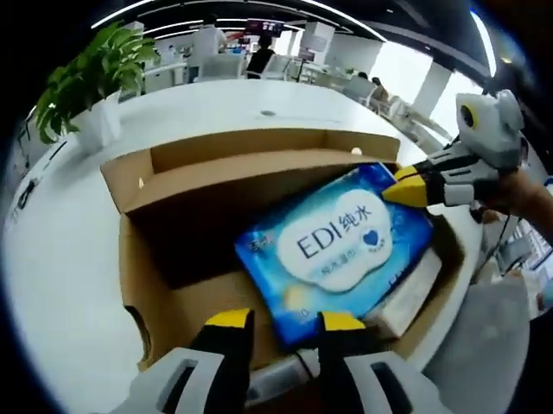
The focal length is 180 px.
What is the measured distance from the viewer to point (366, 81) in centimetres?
200.8

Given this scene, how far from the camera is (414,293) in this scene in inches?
4.81

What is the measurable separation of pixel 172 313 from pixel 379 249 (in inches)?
7.17

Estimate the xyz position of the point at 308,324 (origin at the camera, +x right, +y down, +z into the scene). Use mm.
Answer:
(17, 73, 122)

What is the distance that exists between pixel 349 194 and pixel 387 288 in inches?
3.65

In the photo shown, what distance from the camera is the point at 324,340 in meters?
0.075

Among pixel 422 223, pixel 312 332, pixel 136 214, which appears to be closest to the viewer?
pixel 136 214

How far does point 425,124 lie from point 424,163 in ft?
14.850

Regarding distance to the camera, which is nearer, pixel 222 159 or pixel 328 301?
pixel 328 301

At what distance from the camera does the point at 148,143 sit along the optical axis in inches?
10.67

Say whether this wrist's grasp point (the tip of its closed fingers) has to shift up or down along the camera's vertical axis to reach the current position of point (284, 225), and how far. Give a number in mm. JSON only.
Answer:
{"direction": "up", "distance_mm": 51}

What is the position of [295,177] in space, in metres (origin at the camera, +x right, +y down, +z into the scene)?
(0.007, -0.040, 0.144)

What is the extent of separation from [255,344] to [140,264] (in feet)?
0.366

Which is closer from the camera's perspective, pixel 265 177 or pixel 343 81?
pixel 265 177

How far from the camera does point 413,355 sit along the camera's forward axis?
14.2 centimetres

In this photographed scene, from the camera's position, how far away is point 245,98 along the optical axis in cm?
48.4

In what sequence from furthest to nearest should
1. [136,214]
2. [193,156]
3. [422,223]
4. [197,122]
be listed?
[197,122] > [193,156] > [422,223] > [136,214]

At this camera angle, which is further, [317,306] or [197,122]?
[197,122]

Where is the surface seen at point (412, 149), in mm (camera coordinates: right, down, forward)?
(517, -315, 568)

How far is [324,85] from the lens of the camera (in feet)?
9.107

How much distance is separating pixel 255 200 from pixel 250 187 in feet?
0.048

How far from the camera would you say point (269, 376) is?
3.88 inches

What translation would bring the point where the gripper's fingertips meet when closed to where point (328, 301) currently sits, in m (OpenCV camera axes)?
(0.035, 0.006, 0.003)

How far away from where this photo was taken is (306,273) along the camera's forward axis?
0.136 metres

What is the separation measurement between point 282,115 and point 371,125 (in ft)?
1.274

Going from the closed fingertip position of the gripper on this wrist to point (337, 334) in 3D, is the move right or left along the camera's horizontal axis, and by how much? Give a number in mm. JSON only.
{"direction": "right", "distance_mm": 29}

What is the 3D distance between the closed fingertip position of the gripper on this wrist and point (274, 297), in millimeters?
9
